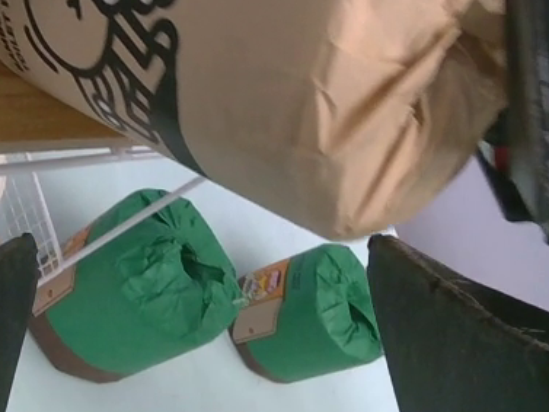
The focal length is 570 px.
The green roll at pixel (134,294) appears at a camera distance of 34.3 cm.
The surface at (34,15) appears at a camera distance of 13.2 cm.
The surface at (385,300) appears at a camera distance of 14.1 cm.
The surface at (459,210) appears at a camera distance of 94.4 cm.
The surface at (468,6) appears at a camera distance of 11.2 cm.
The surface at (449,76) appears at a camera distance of 13.0 cm.
